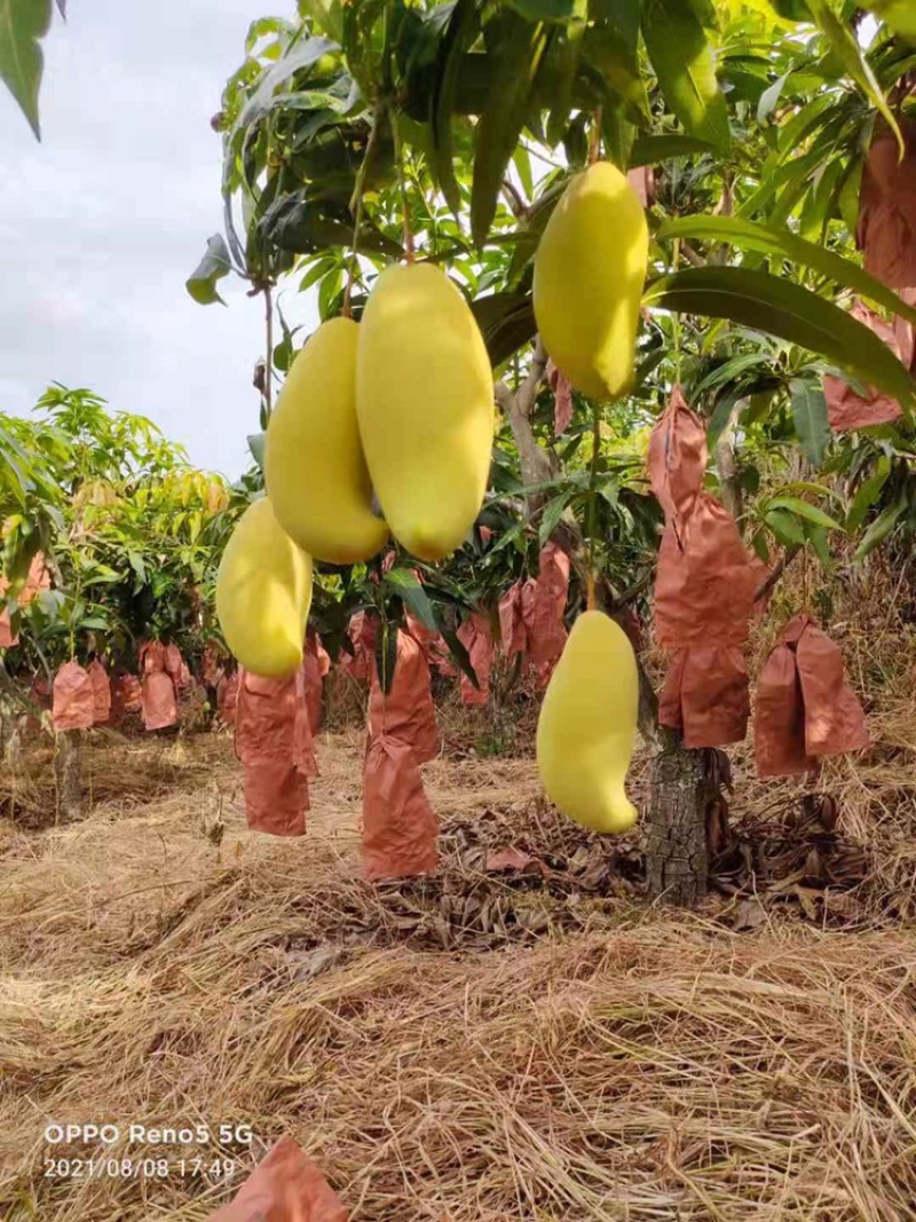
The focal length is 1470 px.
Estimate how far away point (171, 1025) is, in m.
2.389
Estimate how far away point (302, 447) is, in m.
0.846
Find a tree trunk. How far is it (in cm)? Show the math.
Pixel: (678, 824)
Endpoints: (677, 906), (678, 735)
Size in the image = √((678 - 677)² + (906 - 735)²) = 171 px
True size ≈ 28.7 cm
Depth = focal length × true size / size in the image = 1470 × 28.7 / 171 = 246.7 cm
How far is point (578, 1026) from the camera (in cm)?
203.6
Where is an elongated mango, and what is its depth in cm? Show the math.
Pixel: (425, 407)
Endpoints: (413, 266), (437, 559)
Size in the image = √((437 - 413)² + (559 - 266)²) = 294 px
True size ≈ 16.6 cm
Depth = focal length × true size / size in the image = 1470 × 16.6 / 294 = 83.0 cm
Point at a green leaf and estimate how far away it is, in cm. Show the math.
Pixel: (502, 119)
Endpoints: (478, 246), (527, 23)
Size in the image = √((527 - 478)² + (246 - 23)²) = 228 px
True size ≈ 14.0 cm
Depth = focal length × true size / size in the image = 1470 × 14.0 / 228 = 90.3 cm
